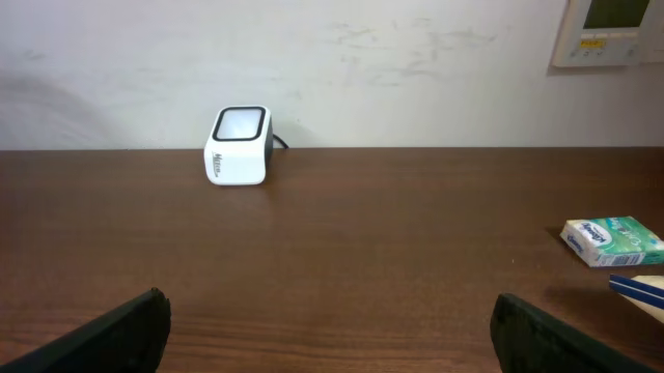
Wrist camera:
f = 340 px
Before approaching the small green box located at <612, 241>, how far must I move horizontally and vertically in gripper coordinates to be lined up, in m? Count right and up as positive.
(+0.283, -0.119)

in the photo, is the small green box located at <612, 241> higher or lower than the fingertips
higher

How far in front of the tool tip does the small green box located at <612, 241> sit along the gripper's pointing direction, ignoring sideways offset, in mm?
211

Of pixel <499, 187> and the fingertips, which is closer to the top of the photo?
pixel <499, 187>

